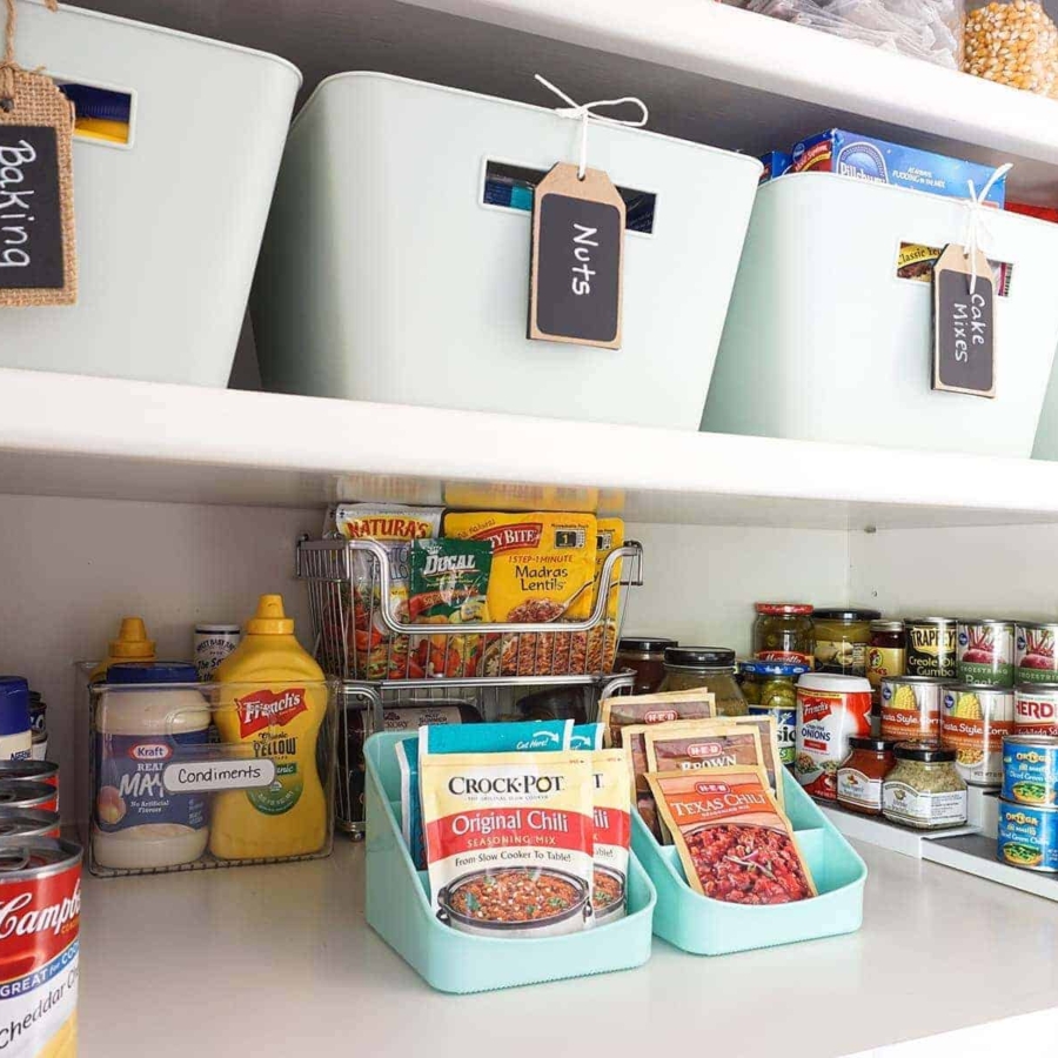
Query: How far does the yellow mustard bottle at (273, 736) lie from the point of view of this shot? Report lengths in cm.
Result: The depth is 123.6 cm.
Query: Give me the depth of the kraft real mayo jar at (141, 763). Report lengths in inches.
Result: 46.8 in or so.
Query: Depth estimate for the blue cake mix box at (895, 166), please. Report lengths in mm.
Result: Depth: 1159 mm.
